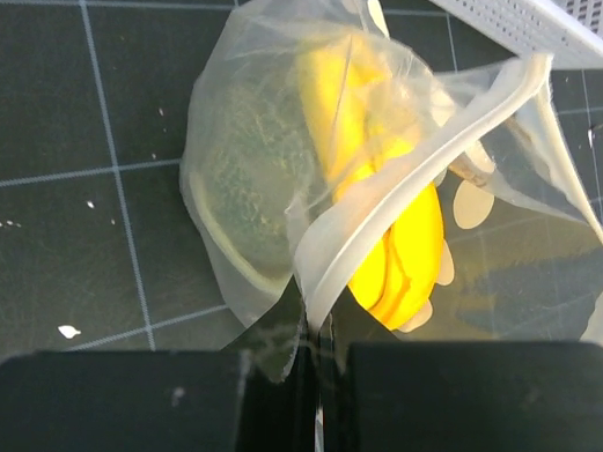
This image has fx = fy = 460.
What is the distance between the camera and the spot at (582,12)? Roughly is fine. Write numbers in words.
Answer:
Four hundred sixty millimetres
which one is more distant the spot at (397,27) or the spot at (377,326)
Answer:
The spot at (397,27)
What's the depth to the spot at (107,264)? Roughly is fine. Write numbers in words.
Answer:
Three hundred millimetres
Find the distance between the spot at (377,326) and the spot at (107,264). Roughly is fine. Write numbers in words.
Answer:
Two hundred fifty-one millimetres
